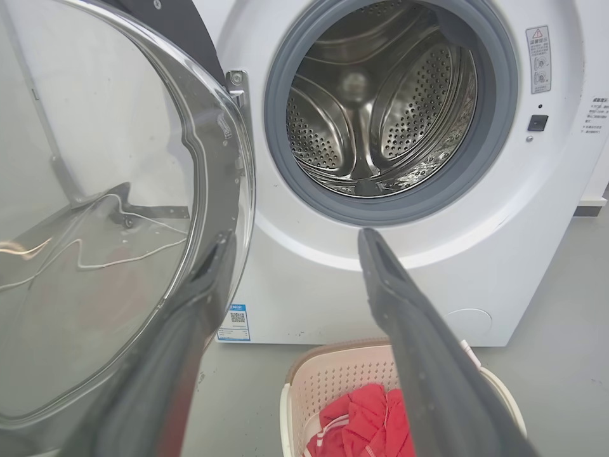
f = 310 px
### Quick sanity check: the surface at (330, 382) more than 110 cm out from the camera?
No

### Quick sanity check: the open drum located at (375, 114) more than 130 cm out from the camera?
No

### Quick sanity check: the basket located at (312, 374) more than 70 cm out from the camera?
No

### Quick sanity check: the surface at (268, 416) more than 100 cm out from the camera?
No

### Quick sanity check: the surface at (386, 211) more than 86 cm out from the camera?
No

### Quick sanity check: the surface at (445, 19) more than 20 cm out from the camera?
Yes

